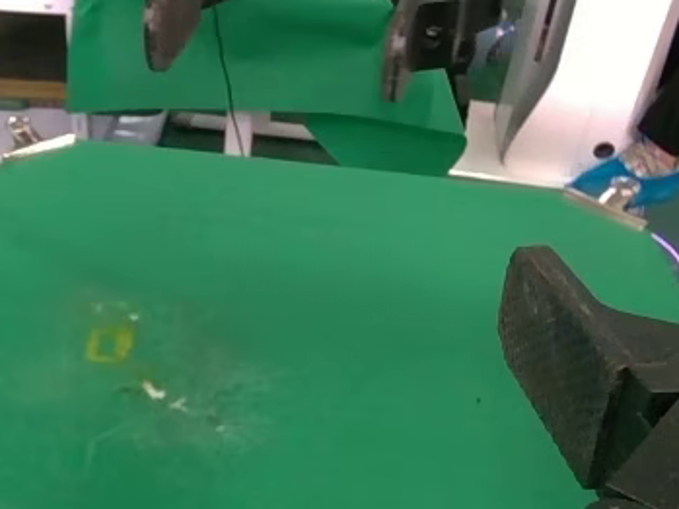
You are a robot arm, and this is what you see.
In this photo, of point (71,160) and point (41,243), the one closer to the camera is point (41,243).
As the crow flies, point (214,168) to point (232,344) is 10 inches.
The z-distance from the camera to point (321,484) is 21 inches.
Comparing point (232,344) and point (214,168), the smaller distance from the camera belongs to point (232,344).
The distance separating point (230,331) and point (71,160) is roughly 11 inches.
